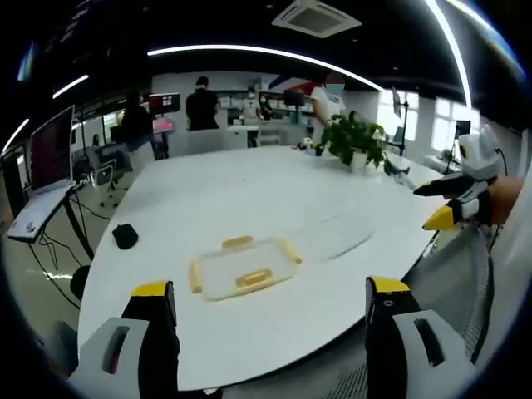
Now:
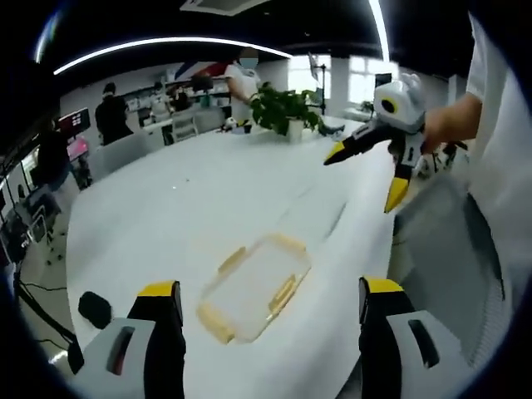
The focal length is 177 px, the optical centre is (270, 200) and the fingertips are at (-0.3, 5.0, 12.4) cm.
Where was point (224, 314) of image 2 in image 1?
[204, 275]
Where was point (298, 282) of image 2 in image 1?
[276, 280]
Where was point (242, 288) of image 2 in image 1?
[231, 264]
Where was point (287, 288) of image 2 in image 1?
[259, 276]
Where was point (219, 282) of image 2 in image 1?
[218, 255]
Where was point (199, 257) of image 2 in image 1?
[217, 234]
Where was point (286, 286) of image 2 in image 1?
[259, 274]
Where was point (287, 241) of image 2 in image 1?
[286, 248]
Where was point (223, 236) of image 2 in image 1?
[244, 227]
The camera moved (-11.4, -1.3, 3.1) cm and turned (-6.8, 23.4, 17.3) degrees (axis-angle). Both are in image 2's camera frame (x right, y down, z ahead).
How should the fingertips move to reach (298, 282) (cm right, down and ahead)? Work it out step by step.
Match in image 1: (276, 280)
Lens distortion: small
Without the rotation = (276, 280) rotated by (6.8, -23.4, -17.3) degrees = (224, 264)
Disparity in x = 224 − 298 = -74 px
Pixels from centre = 224 − 270 = -46 px
Depth = (focal length × move right − pixels from centre × move ahead) ÷ disparity = (177 × (-11.4) − (-46) × 3.1) ÷ (-74) = (-2017.8 − (-142.6)) ÷ (-74) = -1875.2 ÷ (-74) = 25.3 cm
Right of the camera ≈ 4.4 cm
Down from the camera ≈ 12.8 cm
Offset = (right, down, depth) − fingertips = (4.4, 12.8, 25.3) − (-0.3, 5.0, 12.4) = (4.7, 7.8, 12.9) cm
Would the fingertips close on that exact spot? no
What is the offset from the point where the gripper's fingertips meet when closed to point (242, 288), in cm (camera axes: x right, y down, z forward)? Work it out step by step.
Match in image 1: (231, 264)
Lens distortion: small
Without the rotation = (231, 264) rotated by (6.8, -23.4, -17.3) degrees = (170, 271)
Disparity in x = 170 − 242 = -72 px
Pixels from centre = 170 − 270 = -100 px
Depth = (focal length × move right − pixels from centre × move ahead) ÷ disparity = (177 × (-11.4) − (-100) × 3.1) ÷ (-72) = (-2017.8 − (-310)) ÷ (-72) = -1707.8 ÷ (-72) = 23.7 cm
Right of the camera ≈ -4.2 cm
Down from the camera ≈ 13.0 cm
Offset = (right, down, depth) − fingertips = (-4.2, 13.0, 23.7) − (-0.3, 5.0, 12.4) = (-3.9, 8.0, 11.3) cm
Would the fingertips close on that exact spot? no
